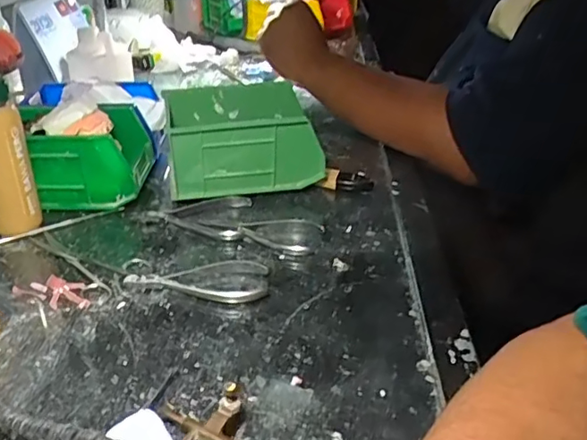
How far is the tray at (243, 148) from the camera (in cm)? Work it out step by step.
Edges: (168, 154), (319, 140)
True span across the view ≈ 17.0 cm
Span in the image = √((319 - 168)² + (154 - 140)²) = 152 px
Focal length ≈ 570 px
Distance from the camera = focal length × true span / span in the image = 570 × 17.0 / 152 = 63.8 cm
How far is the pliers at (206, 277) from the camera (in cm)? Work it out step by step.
Edges: (123, 282), (267, 282)
True span across the view ≈ 12.7 cm
Span in the image = 267 - 123 = 144 px
Distance from the camera = focal length × true span / span in the image = 570 × 12.7 / 144 = 50.3 cm
